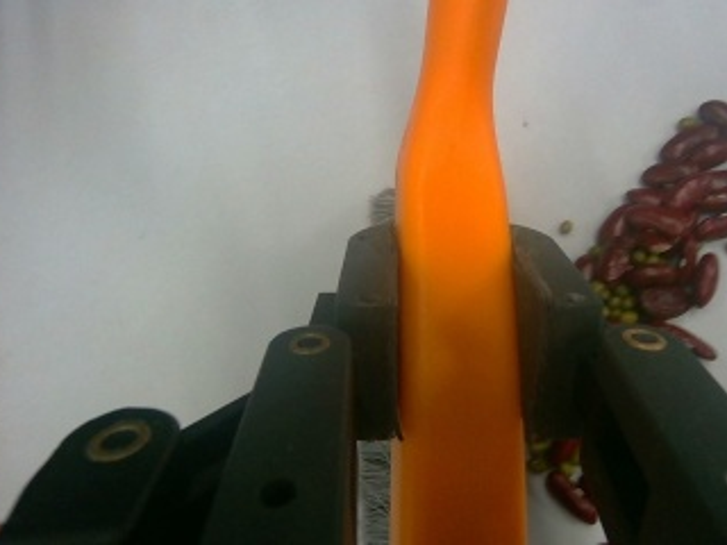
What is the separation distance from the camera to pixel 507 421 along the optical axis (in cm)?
8.2

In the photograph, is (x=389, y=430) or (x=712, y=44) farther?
(x=712, y=44)

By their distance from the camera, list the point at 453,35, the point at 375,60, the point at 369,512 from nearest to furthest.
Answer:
the point at 453,35, the point at 369,512, the point at 375,60

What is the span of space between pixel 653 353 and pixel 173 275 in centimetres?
15.5

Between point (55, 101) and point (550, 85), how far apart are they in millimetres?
199

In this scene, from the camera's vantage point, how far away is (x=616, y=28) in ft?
0.519

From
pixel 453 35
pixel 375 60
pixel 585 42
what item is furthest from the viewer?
pixel 375 60

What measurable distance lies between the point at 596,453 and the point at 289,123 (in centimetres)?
15.1

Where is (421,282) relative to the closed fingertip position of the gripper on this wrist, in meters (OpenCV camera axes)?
(-0.009, -0.007, -0.025)

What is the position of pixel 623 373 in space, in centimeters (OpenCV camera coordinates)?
(3.5, 1.4, 6.3)

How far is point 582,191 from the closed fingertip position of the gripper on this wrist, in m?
0.069

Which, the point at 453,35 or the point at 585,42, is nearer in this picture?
the point at 453,35

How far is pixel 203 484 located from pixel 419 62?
0.511 ft

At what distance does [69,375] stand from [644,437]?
0.599ft

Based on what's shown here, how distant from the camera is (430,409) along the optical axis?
3.27 inches

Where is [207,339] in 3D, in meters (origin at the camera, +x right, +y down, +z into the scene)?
(-0.051, 0.022, 0.168)

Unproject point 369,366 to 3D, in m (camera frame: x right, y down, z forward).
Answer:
(0.001, 0.015, 0.078)

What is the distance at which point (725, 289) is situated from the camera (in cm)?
12.8

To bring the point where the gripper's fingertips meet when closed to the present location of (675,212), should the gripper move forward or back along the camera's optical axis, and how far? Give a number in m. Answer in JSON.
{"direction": "forward", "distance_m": 0.024}

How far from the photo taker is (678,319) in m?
0.130

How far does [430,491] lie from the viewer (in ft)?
0.266

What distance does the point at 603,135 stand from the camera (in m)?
0.150

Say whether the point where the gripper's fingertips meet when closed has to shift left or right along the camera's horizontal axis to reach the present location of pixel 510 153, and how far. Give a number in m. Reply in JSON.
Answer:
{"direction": "right", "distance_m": 0.028}

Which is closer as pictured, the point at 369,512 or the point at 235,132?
the point at 369,512

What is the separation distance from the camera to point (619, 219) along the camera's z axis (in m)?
0.140

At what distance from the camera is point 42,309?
0.190 metres

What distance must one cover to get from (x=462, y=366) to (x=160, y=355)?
0.401ft
